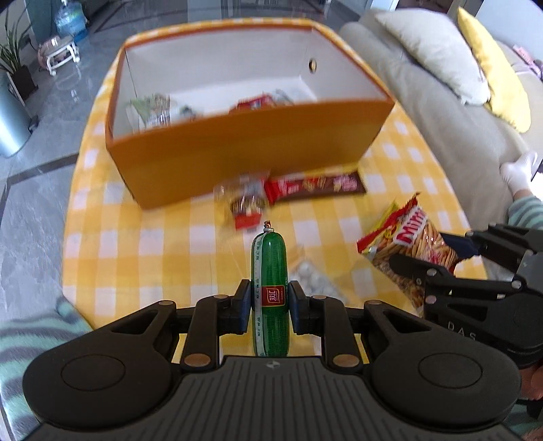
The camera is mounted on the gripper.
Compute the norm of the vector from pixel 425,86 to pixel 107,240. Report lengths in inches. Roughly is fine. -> 31 in.
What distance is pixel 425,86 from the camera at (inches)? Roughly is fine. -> 21 in.
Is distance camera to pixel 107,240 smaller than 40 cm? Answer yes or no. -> Yes.
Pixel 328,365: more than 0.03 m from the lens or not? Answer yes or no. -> Yes.
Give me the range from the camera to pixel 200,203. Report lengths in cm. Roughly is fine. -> 27 cm.
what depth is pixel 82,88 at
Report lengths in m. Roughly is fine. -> 0.92 m.
